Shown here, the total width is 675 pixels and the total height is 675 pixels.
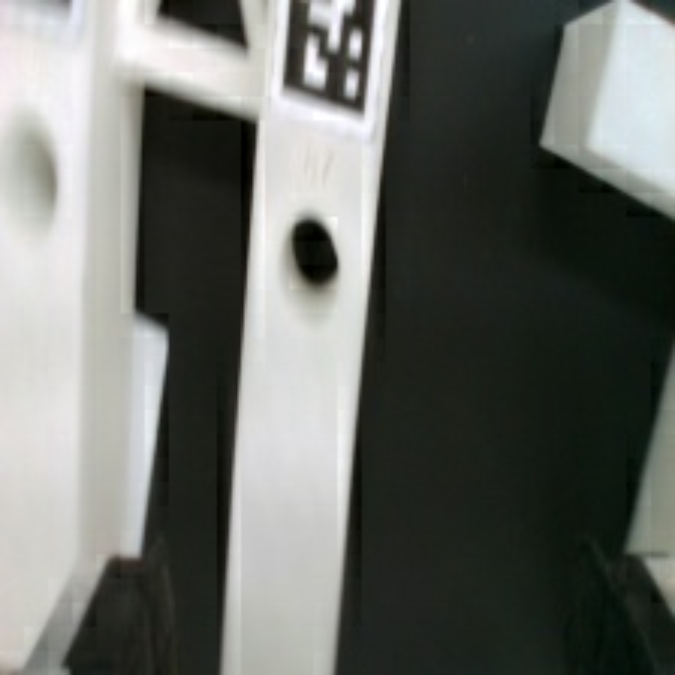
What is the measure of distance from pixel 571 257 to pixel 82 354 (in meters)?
0.142

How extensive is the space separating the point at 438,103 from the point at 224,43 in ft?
0.212

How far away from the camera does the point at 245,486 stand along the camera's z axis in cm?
12.6

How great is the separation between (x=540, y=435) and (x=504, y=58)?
68mm

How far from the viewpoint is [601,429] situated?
0.507 ft

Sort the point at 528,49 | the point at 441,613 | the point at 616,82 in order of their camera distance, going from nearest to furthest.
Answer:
the point at 616,82
the point at 528,49
the point at 441,613

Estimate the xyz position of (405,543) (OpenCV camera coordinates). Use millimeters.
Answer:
(21, 40, 161)

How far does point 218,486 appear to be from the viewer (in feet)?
0.523

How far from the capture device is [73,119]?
0.117 meters

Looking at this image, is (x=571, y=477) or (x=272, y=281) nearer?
(x=272, y=281)

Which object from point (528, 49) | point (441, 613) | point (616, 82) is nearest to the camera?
point (616, 82)

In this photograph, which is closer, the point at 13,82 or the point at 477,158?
the point at 13,82

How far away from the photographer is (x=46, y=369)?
0.125 meters

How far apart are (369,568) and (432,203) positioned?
0.235 ft

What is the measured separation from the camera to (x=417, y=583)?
0.162 meters

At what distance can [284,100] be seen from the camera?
114 millimetres

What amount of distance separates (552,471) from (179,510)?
0.408 ft

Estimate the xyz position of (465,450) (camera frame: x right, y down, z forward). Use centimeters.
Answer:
(4.1, 2.2, 15.6)

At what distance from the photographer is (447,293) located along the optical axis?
15.1cm

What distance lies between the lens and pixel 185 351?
15.4 centimetres

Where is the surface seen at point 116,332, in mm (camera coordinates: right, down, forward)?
(-67, 0, 142)

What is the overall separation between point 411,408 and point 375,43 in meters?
0.069

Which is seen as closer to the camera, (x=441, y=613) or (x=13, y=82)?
(x=13, y=82)
